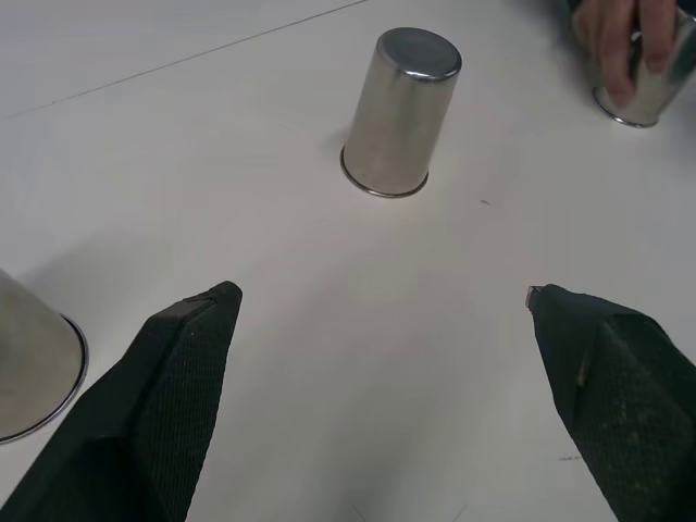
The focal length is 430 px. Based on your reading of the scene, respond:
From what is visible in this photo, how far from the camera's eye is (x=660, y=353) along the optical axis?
0.212ft

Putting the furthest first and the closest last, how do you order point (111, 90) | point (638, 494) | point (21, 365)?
1. point (111, 90)
2. point (21, 365)
3. point (638, 494)

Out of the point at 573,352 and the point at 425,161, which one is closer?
the point at 573,352

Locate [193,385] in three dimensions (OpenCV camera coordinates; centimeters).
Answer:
(-2.7, 2.1, 7.4)

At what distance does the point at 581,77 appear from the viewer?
0.385 metres

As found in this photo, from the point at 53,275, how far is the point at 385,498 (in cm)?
19.1

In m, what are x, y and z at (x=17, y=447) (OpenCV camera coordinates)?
(-0.137, 0.077, 0.176)

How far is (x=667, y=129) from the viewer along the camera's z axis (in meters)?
0.361

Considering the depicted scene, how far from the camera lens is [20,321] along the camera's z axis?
15.1 centimetres

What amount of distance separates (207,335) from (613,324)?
0.235 ft

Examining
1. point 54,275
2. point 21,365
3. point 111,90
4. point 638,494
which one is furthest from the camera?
point 111,90

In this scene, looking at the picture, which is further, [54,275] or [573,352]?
[54,275]

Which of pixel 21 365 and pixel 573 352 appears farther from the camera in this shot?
pixel 21 365

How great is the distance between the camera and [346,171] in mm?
281

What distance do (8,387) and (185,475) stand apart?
132 millimetres

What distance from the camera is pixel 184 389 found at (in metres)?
0.070

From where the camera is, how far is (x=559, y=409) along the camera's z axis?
0.085 metres

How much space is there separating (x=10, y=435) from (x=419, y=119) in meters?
0.241

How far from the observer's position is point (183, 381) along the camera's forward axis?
70 millimetres

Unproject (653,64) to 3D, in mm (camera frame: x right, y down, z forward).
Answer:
(230, -150, 320)

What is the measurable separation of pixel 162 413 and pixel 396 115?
20.6cm

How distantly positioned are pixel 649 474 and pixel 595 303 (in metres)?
0.029

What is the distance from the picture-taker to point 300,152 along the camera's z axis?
285mm
